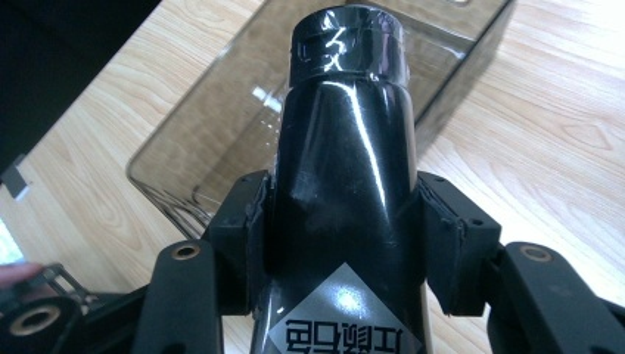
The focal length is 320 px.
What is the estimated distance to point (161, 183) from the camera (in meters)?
0.253

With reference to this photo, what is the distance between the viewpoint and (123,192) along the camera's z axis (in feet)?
1.066

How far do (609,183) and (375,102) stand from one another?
22.2 centimetres

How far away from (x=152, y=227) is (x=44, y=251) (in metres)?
0.134

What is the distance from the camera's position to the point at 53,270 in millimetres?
197

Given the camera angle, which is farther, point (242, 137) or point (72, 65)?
point (72, 65)

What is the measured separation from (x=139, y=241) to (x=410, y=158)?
0.971 feet

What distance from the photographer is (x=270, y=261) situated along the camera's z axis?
0.082 metres

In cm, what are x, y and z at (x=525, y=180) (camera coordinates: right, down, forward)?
(15.0, 0.3, 22.4)

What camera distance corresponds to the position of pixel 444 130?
9.88 inches

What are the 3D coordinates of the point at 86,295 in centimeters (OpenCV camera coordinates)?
(-14.7, 7.8, 20.7)

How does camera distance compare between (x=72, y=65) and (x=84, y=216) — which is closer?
(x=84, y=216)

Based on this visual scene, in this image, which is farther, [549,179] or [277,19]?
[277,19]

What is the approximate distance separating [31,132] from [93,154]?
874 millimetres

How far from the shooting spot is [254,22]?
24.8cm

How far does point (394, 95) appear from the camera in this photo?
8.4cm

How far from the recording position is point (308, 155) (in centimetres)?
8.2

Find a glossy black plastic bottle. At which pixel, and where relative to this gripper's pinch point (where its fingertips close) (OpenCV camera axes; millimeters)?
[347, 155], offset (0, -12, -32)
